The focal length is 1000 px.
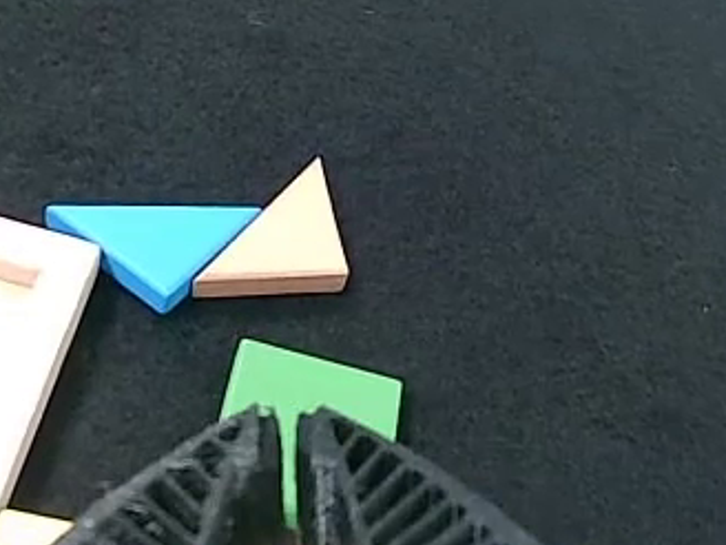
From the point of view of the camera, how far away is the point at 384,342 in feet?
0.715

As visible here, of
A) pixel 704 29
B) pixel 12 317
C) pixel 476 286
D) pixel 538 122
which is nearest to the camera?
pixel 12 317

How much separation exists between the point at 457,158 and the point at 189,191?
0.069 meters

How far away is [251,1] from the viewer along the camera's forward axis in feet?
0.863

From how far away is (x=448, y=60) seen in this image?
0.883ft

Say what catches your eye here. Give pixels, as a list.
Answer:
- green square (317,393)

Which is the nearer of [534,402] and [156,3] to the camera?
[534,402]

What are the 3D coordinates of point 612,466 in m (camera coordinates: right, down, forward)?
(0.053, 0.041, 0.216)

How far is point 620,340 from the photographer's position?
23.5 cm

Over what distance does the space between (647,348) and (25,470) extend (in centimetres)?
13.9

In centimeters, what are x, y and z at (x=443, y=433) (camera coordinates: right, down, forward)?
(1.7, 3.3, 21.0)

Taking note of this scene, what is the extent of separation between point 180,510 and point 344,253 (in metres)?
0.122

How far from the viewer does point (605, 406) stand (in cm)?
22.4

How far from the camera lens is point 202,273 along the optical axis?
0.207 m

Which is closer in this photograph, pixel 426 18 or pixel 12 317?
pixel 12 317

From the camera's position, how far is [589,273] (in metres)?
0.243

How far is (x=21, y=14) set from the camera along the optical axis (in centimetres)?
24.1

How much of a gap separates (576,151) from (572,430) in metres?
0.080
